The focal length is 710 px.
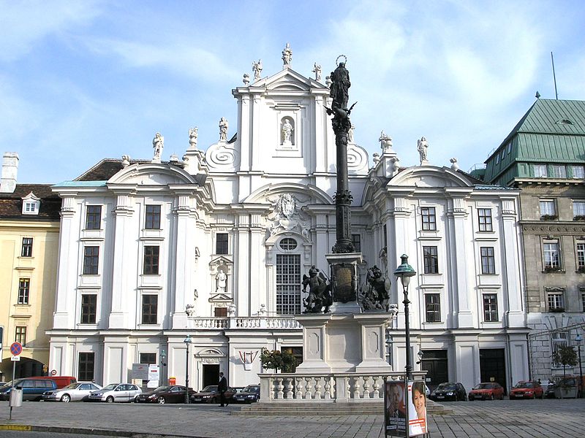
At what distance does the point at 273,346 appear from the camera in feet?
156

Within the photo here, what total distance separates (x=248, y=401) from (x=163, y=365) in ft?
35.9

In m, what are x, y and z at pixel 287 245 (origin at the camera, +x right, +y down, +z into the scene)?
(-0.41, 1.99, 52.81)

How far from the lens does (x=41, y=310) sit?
49469 mm

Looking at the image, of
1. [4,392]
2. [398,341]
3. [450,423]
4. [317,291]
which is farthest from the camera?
[398,341]

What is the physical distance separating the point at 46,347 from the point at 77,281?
543 cm

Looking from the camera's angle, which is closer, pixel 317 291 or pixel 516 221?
pixel 317 291

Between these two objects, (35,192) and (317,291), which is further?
(35,192)

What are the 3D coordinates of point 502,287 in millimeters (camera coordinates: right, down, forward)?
(14457, 4718, 48844)

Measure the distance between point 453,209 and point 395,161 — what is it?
525 cm

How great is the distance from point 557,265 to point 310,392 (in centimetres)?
3121

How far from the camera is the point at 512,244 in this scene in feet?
163

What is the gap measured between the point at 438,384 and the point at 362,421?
89.6 feet

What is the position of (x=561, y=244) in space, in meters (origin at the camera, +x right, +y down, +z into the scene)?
(19.14, 1.84, 50.28)

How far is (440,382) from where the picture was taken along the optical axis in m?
47.1

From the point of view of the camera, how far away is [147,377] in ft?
148

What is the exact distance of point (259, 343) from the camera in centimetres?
4734

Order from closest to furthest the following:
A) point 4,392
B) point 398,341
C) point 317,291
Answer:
point 317,291 < point 4,392 < point 398,341

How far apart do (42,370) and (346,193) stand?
3234 cm

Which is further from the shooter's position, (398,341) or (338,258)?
(398,341)

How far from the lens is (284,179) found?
2083 inches

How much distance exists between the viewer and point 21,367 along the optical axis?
51250 millimetres

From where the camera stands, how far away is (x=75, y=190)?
48875mm
